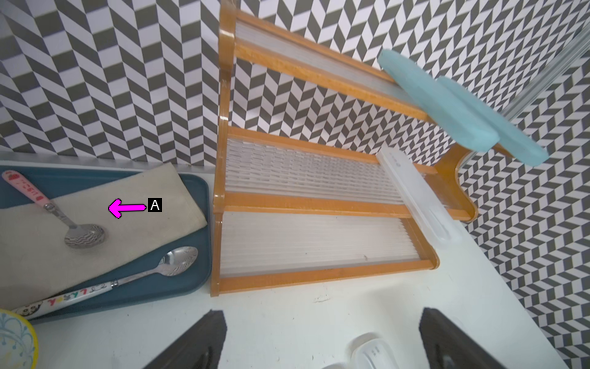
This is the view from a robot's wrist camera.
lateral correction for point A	left 30.7cm
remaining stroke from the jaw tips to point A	21.3cm
